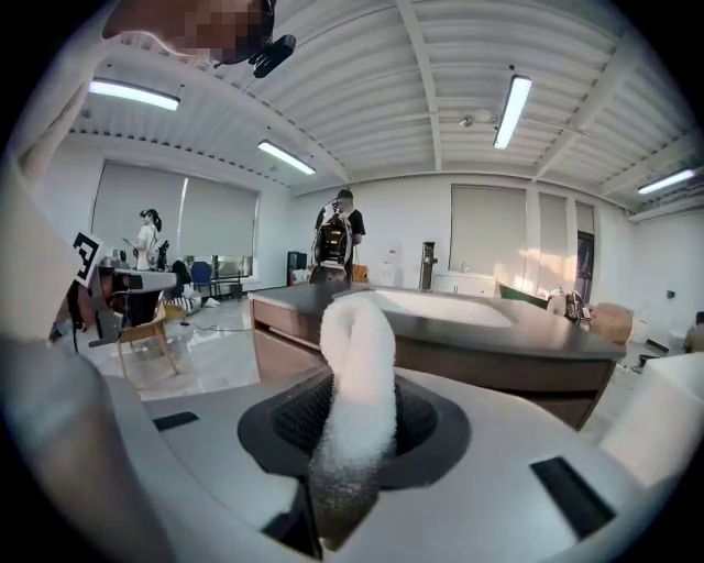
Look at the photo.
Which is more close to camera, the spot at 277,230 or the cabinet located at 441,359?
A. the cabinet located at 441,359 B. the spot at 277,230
A. the cabinet located at 441,359

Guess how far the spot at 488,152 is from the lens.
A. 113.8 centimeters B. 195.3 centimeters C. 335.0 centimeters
B. 195.3 centimeters

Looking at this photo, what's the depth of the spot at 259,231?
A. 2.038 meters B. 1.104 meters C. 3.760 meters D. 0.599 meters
C. 3.760 meters

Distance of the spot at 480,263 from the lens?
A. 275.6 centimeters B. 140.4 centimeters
A. 275.6 centimeters

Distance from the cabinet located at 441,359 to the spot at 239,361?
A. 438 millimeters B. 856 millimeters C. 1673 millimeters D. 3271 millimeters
C. 1673 millimeters

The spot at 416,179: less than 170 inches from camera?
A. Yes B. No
A. Yes

